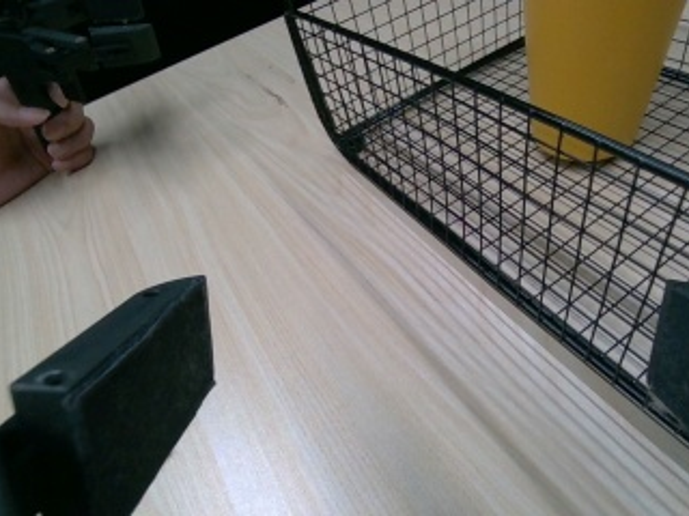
Camera distance of the surface at column 507, row 366?
approximately 19.8 centimeters

is the surface at column 296, row 261 behind the surface at column 528, row 375 depth-wise
Reply YES or NO.
YES

Next, the distance between the surface at column 528, row 375 and the surface at column 296, row 261.
approximately 14.3 centimeters

I want the one farther from the camera, the surface at column 606, row 437 or the surface at column 280, row 441.
the surface at column 280, row 441

Distance of the surface at column 438, row 435 from the lens?
approximately 18.7 centimeters

what is distance of the surface at column 268, row 218 to the camera
approximately 31.0 centimeters

How far is the surface at column 268, row 218 away from the surface at column 438, row 435?
approximately 18.0 centimeters

Please estimate how far the surface at column 280, row 441 lies from the surface at column 606, row 437.
approximately 13.1 centimeters

